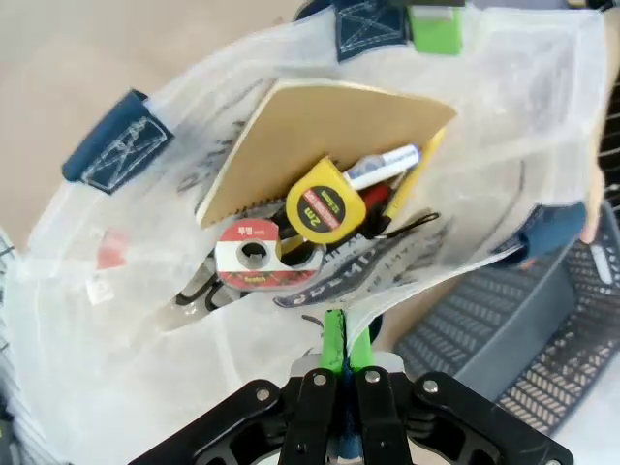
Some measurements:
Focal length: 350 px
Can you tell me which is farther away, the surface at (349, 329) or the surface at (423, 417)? That's the surface at (349, 329).
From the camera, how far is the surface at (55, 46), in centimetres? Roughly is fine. 30 centimeters from the camera.
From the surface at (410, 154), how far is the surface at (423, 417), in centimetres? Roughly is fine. Roughly 23 centimeters in a straight line.
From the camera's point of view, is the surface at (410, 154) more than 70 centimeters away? No
